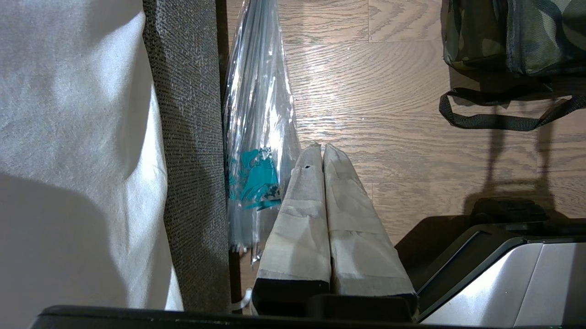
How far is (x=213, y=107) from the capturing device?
0.415 metres

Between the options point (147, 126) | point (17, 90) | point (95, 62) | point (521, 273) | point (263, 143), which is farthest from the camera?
point (263, 143)

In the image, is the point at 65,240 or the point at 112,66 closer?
the point at 65,240

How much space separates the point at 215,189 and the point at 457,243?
33.0 centimetres

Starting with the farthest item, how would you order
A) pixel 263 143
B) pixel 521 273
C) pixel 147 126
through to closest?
pixel 263 143 > pixel 521 273 > pixel 147 126

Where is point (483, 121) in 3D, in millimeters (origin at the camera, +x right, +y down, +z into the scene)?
(356, -85, 546)

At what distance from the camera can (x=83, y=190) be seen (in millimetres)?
167

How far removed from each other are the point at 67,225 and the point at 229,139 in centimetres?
36.1

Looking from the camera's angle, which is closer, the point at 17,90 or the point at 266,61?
the point at 17,90

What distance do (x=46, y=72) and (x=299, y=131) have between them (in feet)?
1.463

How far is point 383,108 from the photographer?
0.560m

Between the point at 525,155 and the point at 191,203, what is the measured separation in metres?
0.598

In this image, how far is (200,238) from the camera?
342 mm

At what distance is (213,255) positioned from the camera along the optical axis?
1.265 ft

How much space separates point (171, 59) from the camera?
28.2 cm

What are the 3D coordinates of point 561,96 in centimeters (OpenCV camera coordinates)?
(48.7, -12.7, 53.2)

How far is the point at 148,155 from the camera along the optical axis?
8.90 inches

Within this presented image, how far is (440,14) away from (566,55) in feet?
0.737

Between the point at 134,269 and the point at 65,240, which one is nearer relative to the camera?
the point at 65,240

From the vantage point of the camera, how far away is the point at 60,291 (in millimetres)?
147

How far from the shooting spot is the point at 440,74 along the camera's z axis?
1.805 feet

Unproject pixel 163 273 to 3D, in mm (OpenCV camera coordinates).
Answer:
(-103, 85, 237)

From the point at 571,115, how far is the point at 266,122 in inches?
22.10
